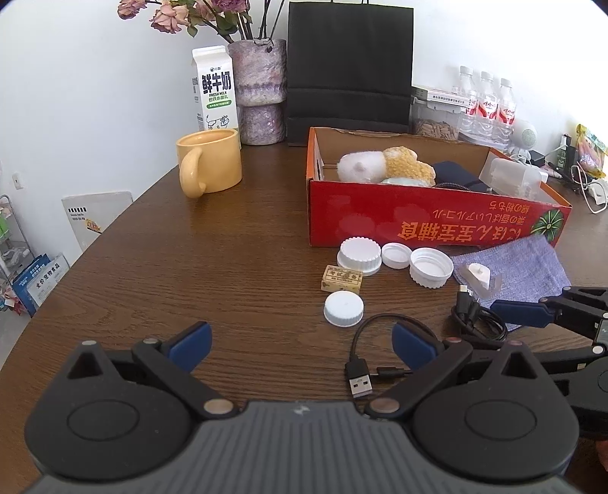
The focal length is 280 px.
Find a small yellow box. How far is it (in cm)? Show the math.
Location: (341, 279)
Edge pixels: (322, 277), (361, 284)
Size in pixels = sqrt((361 - 322)^2 + (284 - 277)^2) = 40 px
True size: about 3.2 cm
Depth = focal length * true size / size in pixels = 280 * 3.2 / 40 = 22.4 cm
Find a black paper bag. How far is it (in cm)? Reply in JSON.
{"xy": [349, 68], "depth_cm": 47.5}
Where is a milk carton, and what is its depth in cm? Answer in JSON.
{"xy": [214, 89], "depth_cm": 46.8}
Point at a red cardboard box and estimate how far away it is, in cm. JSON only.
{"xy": [418, 224], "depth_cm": 25.5}
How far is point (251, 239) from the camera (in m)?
0.294
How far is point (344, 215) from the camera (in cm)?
25.4
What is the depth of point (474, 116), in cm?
53.5
